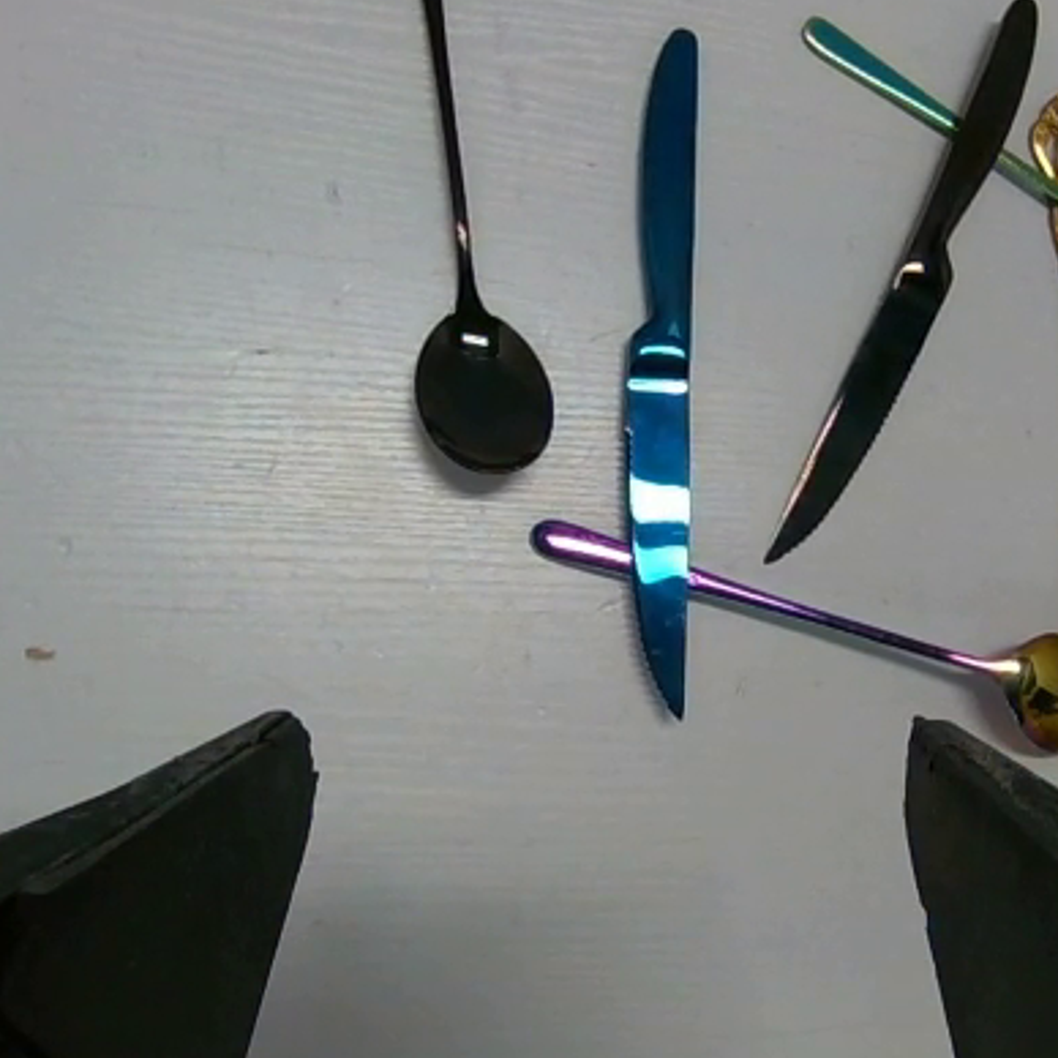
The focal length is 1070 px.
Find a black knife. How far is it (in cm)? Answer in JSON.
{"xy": [895, 336], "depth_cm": 35.5}
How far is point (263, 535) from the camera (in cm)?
30.0
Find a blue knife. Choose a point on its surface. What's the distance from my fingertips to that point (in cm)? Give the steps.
Where the fingertips would meet: at (603, 741), depth ≈ 14.9 cm
Blue knife: at (658, 350), depth ≈ 33.0 cm
Forward = object depth − fingertip depth = 33.0 − 14.9 = 18.1 cm
Right of the fingertips ≈ 1.0 cm
Down from the fingertips ≈ -10.0 cm
Straight-line distance = √(forward² + right² + down²) = √(18.1² + 1.0² + (-10.0)²) = 20.7 cm
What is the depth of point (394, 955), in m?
0.305
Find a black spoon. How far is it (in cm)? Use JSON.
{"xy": [484, 394], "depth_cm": 30.4}
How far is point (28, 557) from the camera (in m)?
0.283
